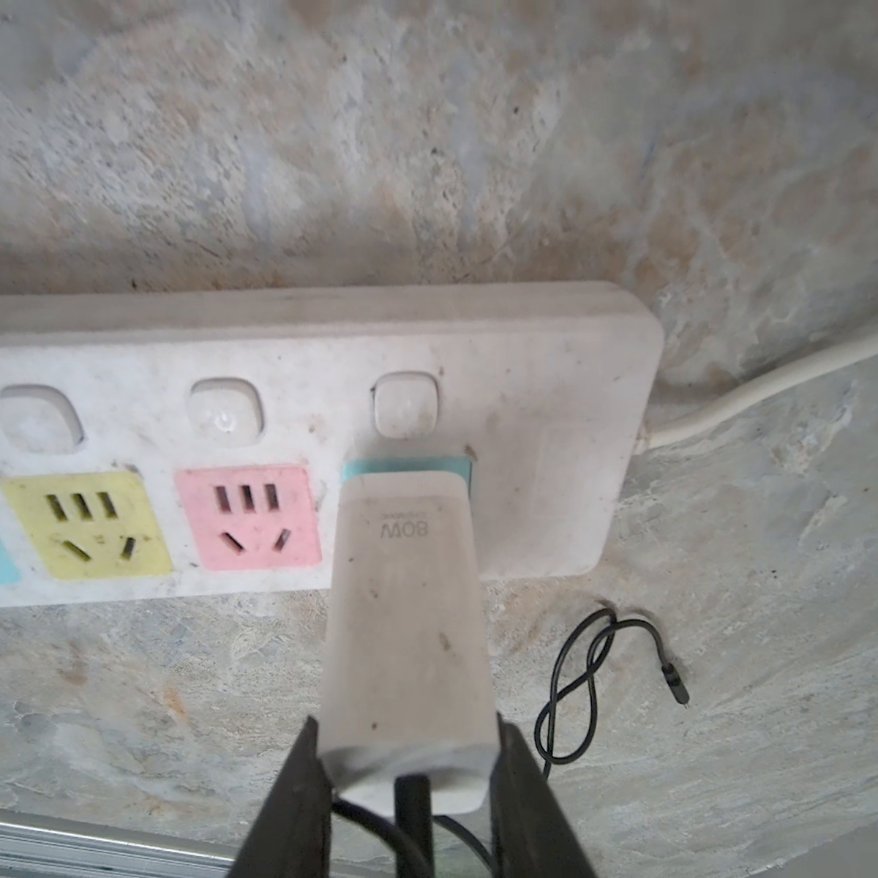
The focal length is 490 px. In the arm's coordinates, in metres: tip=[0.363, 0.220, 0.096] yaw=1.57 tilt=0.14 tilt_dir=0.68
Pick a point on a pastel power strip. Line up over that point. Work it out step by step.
Pastel power strip: pixel (15, 449)
Spot straight below the gripper: (418, 747)
Offset right in the picture ≈ -0.091 m
Offset up in the picture ≈ 0.034 m
Picture right, in the arm's axes = (cos(yaw), sin(yaw)) = (cos(1.57), sin(1.57)) = (0.001, 1.000)
Picture up, in the arm's axes = (-sin(yaw), cos(yaw)) = (-1.000, 0.001)
Move = offset right * picture right + offset up * picture up = -0.091 * (0.001, 1.000) + 0.034 * (-1.000, 0.001) = (-0.034, -0.091) m
Target = tip + move = (0.363, 0.220) + (-0.034, -0.091) = (0.329, 0.129) m
Length of the move = sqrt((-0.034)^2 + (-0.091)^2) = 0.097 m
Lined up to begin with (within 0.02 m)? 0.097 >= 0.02, so no
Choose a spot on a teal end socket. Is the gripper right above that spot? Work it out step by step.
Teal end socket: pixel (410, 464)
Spot straight below the gripper: (418, 747)
Offset right in the picture ≈ 0.001 m
Offset up in the picture ≈ 0.027 m
Picture right, in the arm's axes = (cos(yaw), sin(yaw)) = (cos(1.57), sin(1.57)) = (0.001, 1.000)
Picture up, in the arm's axes = (-sin(yaw), cos(yaw)) = (-1.000, 0.001)
Move = offset right * picture right + offset up * picture up = 0.001 * (0.001, 1.000) + 0.027 * (-1.000, 0.001) = (-0.027, 0.001) m
Target = tip + move = (0.363, 0.220) + (-0.027, 0.001) = (0.336, 0.221) m
Length of the move = sqrt((-0.027)^2 + 0.001^2) = 0.027 m
Lined up (within 0.02 m)? 0.027 >= 0.02, so no
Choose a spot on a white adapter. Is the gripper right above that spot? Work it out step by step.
White adapter: pixel (405, 684)
Spot straight below the gripper: (418, 747)
Offset right in the picture ≈ -0.003 m
Offset up in the picture ≈ 0.018 m
Picture right, in the arm's axes = (cos(yaw), sin(yaw)) = (cos(1.57), sin(1.57)) = (0.001, 1.000)
Picture up, in the arm's axes = (-sin(yaw), cos(yaw)) = (-1.000, 0.001)
Move = offset right * picture right + offset up * picture up = -0.003 * (0.001, 1.000) + 0.018 * (-1.000, 0.001) = (-0.018, -0.003) m
Target = tip + move = (0.363, 0.220) + (-0.018, -0.003) = (0.345, 0.217) m
Length of the move = sqrt((-0.018)^2 + (-0.003)^2) = 0.018 m
Lined up (within 0.02 m)? 0.018 < 0.02, so yes
